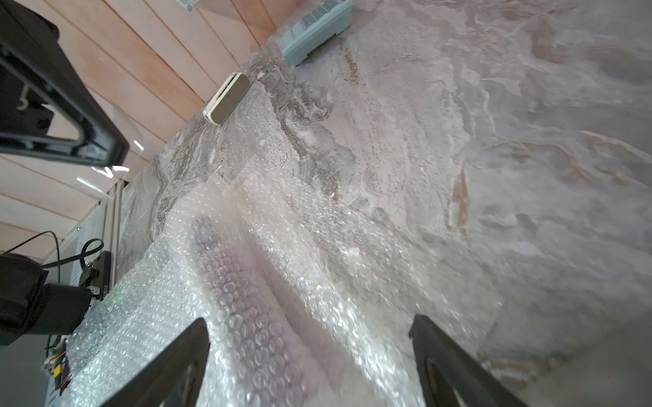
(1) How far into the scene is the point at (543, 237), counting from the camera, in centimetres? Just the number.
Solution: 15
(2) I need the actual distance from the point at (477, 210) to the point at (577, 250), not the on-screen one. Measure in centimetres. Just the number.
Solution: 5
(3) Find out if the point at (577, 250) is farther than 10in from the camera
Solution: no
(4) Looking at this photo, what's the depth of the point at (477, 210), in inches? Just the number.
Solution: 7
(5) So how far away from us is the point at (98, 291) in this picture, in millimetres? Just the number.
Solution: 363
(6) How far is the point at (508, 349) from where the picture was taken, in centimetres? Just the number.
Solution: 13
